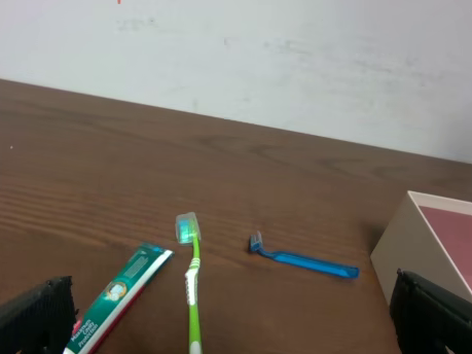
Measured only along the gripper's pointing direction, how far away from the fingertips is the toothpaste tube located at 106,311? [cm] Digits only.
10.1
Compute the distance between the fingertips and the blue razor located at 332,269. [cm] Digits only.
26.4
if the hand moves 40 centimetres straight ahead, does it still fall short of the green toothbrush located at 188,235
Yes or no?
No.
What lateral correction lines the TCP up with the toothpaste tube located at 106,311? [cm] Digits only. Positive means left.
8.6
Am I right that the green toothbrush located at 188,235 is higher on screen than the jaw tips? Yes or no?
Yes.
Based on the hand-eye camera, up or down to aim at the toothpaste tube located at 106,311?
down
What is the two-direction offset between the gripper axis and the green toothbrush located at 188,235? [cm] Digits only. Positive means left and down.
3.7, 12.8
